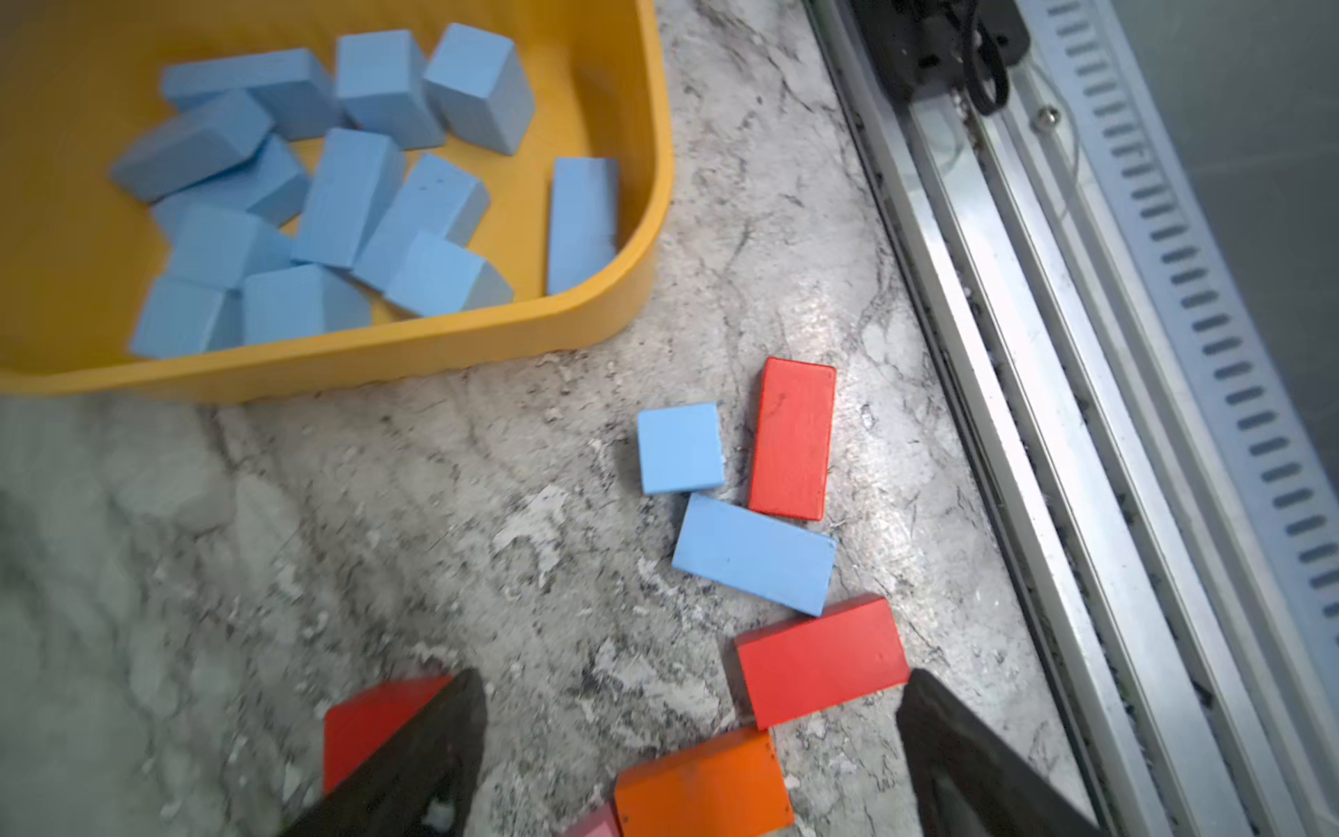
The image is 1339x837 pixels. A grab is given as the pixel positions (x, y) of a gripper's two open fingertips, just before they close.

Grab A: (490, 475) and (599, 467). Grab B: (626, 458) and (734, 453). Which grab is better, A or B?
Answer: B

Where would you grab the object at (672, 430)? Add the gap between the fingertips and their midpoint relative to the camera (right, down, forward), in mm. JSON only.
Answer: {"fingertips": [[617, 459], [742, 450]], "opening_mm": 50, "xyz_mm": [-1, 11, 189]}

